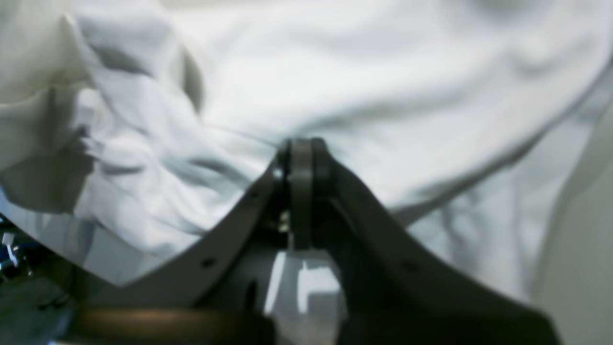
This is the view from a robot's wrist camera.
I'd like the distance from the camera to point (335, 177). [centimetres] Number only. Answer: 9.2
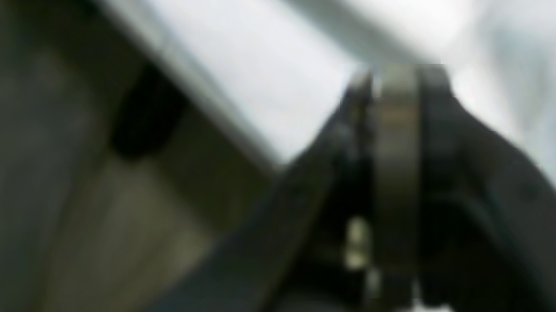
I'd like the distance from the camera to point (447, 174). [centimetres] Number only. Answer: 8.7
